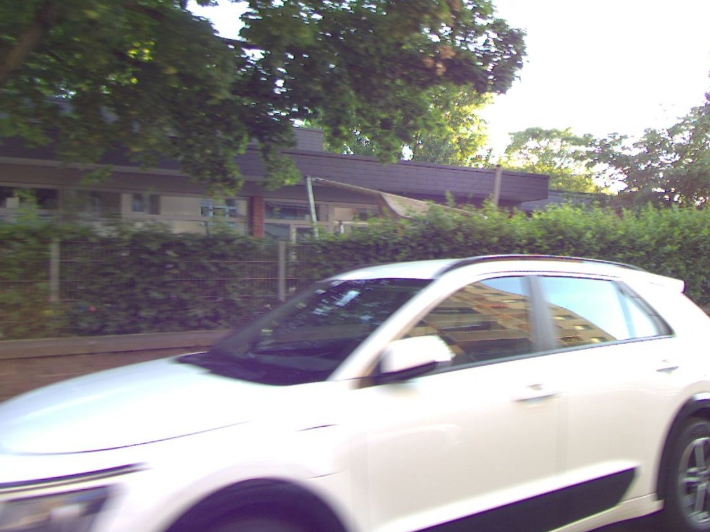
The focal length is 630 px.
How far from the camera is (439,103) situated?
404 inches

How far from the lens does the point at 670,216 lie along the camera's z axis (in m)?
11.5

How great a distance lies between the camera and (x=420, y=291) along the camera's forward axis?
110 inches

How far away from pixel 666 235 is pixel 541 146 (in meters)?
43.4

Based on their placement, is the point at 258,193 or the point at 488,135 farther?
the point at 488,135

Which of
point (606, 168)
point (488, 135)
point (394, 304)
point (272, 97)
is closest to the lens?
point (394, 304)

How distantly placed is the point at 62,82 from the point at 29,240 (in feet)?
8.64

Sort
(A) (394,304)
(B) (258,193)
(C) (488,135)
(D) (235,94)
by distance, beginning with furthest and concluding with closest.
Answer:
1. (C) (488,135)
2. (B) (258,193)
3. (D) (235,94)
4. (A) (394,304)

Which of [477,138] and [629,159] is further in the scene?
[477,138]

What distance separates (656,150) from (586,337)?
15.4 meters

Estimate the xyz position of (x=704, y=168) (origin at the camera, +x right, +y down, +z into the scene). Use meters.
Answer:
(8.53, -2.28, 14.93)

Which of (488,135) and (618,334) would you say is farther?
(488,135)

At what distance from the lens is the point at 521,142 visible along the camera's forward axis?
178 ft

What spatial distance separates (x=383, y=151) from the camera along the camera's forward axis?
11465 mm

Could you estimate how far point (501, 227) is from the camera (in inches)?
377

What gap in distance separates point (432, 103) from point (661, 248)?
5044mm

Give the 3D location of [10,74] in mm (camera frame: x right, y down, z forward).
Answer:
(-4287, -2298, 7969)

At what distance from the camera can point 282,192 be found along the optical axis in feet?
51.0

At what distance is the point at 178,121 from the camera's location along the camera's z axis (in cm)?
905

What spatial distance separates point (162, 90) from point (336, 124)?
3058mm

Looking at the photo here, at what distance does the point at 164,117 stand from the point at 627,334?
6.24m

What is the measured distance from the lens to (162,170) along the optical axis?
46.5ft

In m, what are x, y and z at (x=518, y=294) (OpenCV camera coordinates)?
(0.80, 0.13, 3.03)
